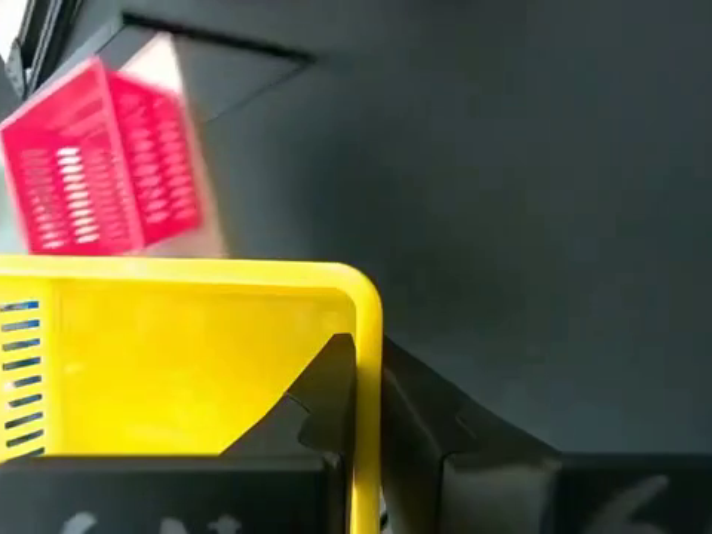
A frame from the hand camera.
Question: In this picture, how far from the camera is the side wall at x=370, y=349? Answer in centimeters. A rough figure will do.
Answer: 9 cm

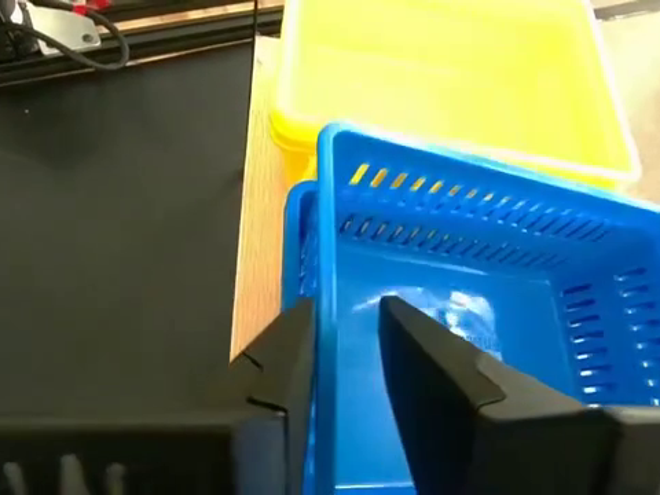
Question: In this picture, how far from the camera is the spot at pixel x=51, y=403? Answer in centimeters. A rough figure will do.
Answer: 30 cm

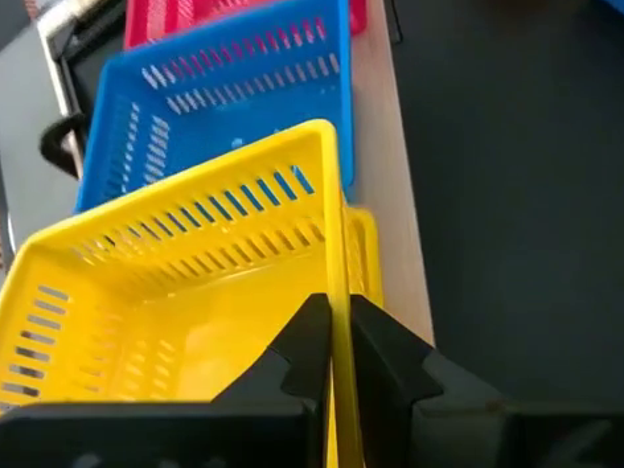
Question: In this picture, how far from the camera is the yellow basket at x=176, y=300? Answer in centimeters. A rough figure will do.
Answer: 20 cm

